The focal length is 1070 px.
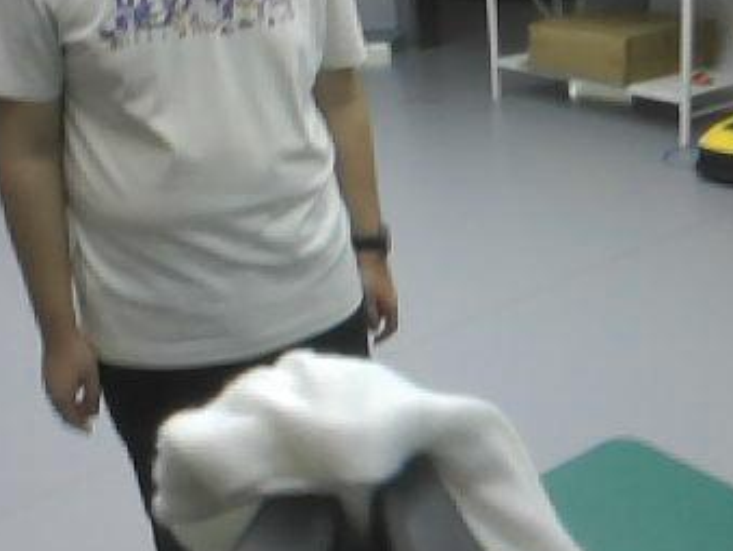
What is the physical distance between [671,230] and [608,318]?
74.8cm

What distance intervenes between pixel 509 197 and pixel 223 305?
10.048ft

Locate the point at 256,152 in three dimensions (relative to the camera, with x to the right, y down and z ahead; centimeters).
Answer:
(-12.9, -14.4, 124.0)

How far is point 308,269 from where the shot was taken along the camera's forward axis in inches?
51.95

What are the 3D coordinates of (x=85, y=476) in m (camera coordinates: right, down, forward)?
(-0.706, 0.505, 2.703)

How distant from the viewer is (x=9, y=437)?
2920 millimetres

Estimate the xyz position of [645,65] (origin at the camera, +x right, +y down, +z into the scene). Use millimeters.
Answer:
(1208, -912, 4635)

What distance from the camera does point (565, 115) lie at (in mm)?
5163

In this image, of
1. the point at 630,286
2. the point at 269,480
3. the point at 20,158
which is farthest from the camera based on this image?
the point at 630,286

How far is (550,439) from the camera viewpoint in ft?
8.53

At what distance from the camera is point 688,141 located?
14.669ft

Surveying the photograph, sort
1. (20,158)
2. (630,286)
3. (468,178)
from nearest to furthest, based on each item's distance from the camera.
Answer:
(20,158) < (630,286) < (468,178)

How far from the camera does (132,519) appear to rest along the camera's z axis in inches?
98.71

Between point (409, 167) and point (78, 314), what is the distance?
349.3 centimetres

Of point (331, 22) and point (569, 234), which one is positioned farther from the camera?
point (569, 234)

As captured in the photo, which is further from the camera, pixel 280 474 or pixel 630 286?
pixel 630 286

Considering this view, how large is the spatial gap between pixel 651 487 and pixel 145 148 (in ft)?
2.17

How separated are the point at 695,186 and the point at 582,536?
10.869ft

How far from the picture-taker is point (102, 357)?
1305 mm

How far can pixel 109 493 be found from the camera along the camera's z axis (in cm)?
262.0

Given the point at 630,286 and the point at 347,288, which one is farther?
the point at 630,286

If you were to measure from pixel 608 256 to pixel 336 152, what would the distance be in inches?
92.45

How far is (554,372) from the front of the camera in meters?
2.90
